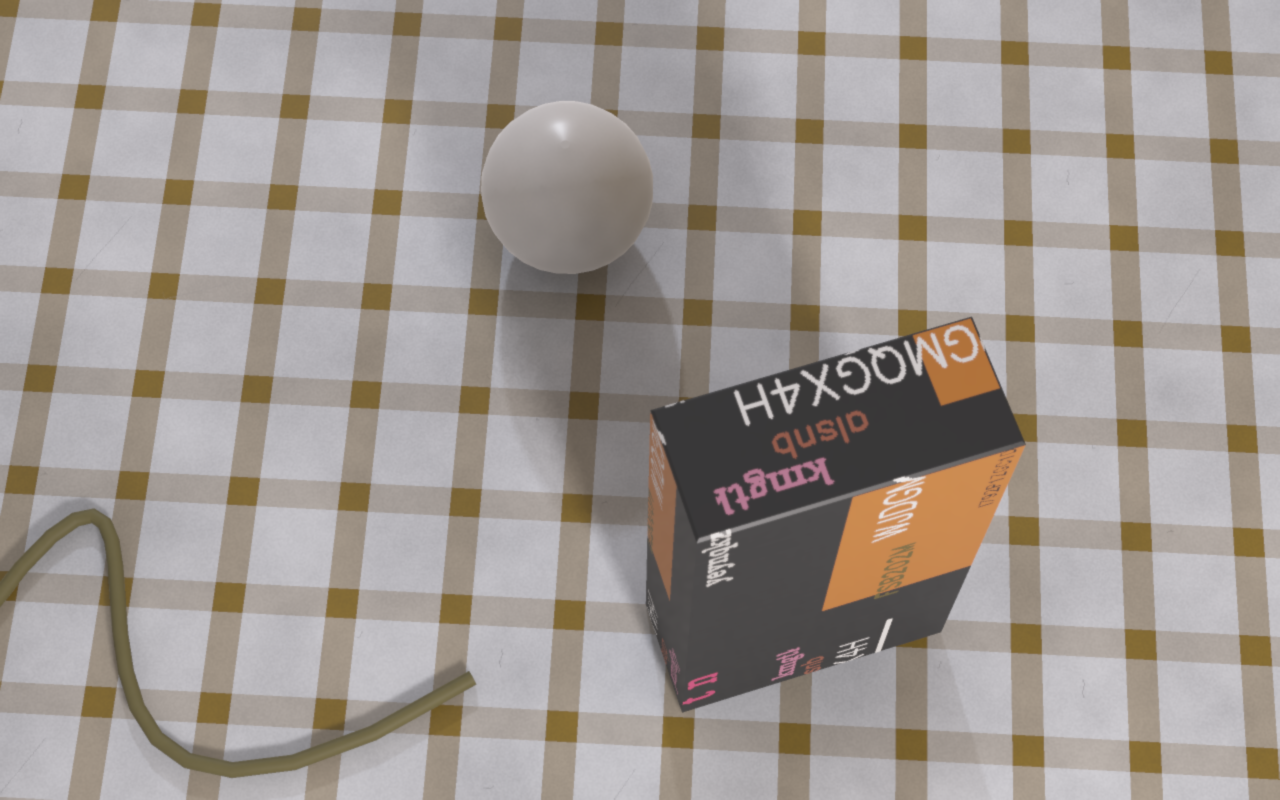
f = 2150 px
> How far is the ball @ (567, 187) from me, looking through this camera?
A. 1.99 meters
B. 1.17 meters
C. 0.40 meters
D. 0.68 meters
D.
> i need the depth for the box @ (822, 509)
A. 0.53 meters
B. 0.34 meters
A.
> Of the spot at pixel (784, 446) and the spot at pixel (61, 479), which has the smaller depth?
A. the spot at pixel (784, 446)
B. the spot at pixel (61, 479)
A.
